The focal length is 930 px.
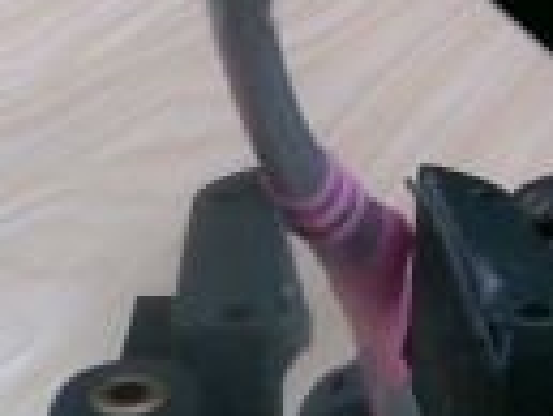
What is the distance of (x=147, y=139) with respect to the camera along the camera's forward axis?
0.289 meters

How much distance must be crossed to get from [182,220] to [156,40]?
0.252ft

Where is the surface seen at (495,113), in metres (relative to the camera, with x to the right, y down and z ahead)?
(0.094, -0.041, 0.405)

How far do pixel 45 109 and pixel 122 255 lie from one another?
0.174ft

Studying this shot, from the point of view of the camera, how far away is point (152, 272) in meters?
0.258

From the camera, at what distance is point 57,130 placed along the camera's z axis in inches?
10.74

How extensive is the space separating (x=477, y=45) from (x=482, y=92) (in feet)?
0.119

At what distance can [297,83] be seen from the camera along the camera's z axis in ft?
1.135

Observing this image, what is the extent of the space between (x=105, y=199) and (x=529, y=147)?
0.209 m

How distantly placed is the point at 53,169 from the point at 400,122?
152 mm

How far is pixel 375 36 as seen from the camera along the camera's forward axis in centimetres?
39.3

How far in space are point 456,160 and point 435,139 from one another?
0.48 inches

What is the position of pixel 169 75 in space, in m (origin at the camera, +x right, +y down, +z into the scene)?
(-0.036, -0.045, 0.313)

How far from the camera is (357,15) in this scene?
398mm

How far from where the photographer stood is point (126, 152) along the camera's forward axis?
0.923 feet

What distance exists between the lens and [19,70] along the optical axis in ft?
0.916

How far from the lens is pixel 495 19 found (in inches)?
18.14

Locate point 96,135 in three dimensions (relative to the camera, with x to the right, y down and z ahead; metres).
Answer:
(-0.054, -0.022, 0.279)
